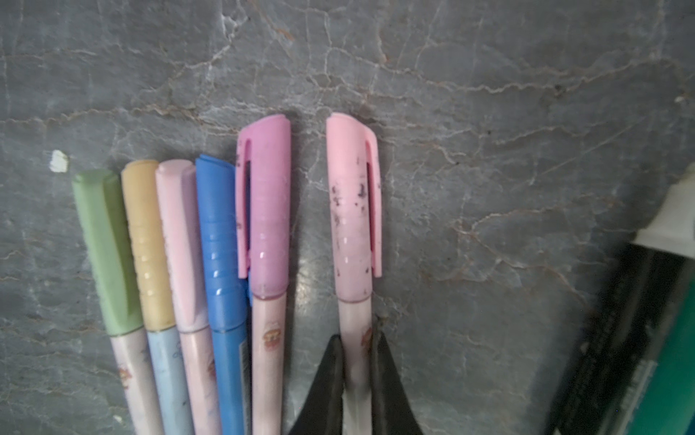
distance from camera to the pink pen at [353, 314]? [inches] 3.3 in
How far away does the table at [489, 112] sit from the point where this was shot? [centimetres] 8.5 cm
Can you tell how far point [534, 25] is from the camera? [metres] 0.081 m
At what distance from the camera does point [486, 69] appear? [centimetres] 8.3 cm
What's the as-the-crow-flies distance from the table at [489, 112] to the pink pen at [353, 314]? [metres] 0.079 m
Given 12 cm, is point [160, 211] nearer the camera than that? yes
